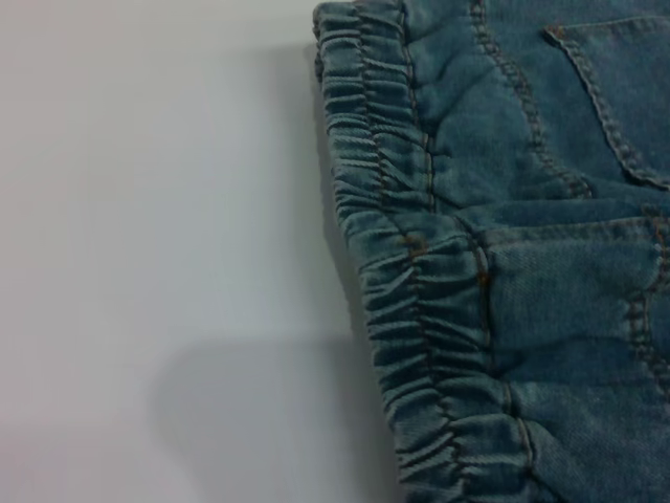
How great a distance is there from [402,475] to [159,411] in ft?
0.269

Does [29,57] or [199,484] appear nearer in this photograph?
[199,484]

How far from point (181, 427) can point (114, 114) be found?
13.8 cm

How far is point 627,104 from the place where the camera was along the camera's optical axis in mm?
304

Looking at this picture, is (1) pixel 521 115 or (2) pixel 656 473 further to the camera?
(1) pixel 521 115

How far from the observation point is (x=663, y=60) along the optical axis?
32.4 centimetres

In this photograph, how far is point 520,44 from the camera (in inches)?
12.09

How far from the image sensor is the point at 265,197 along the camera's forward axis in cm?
26.0

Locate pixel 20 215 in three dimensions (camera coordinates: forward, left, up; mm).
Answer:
(244, 116, 15)

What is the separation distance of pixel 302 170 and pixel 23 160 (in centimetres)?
11.1

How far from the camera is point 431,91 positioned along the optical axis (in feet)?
0.920

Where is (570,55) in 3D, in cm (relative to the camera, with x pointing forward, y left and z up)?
(31.1, -11.7, 9.6)

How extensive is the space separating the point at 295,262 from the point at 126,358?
0.231 feet

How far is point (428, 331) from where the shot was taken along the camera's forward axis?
0.223m

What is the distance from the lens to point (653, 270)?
0.244m

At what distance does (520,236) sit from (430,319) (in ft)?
0.159

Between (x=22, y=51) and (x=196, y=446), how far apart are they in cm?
19.4

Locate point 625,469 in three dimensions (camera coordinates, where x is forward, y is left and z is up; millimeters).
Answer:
(214, -99, -72)

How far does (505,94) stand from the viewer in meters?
0.288

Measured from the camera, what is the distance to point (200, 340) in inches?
8.89
